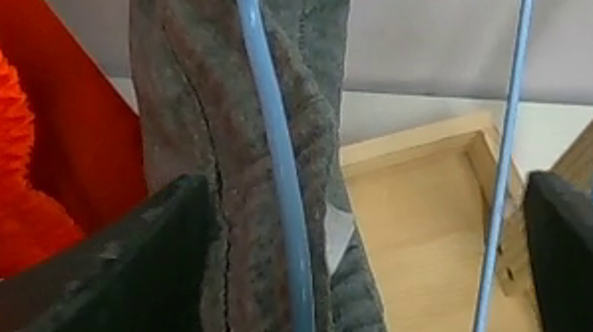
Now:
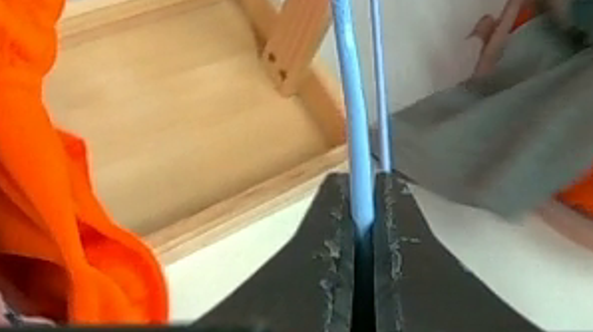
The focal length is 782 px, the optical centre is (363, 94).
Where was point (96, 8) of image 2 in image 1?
hidden
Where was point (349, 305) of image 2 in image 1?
on the gripper
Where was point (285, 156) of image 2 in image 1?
out of view
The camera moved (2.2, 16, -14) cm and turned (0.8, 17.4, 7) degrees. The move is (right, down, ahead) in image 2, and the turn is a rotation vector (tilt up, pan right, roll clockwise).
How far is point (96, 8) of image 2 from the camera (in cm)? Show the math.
In image 1: hidden, so can't triangulate
Depth by eye ≈ 68.9 cm
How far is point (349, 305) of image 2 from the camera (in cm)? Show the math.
In image 1: it moves with the camera, so can't triangulate
Depth by eye ≈ 8.9 cm
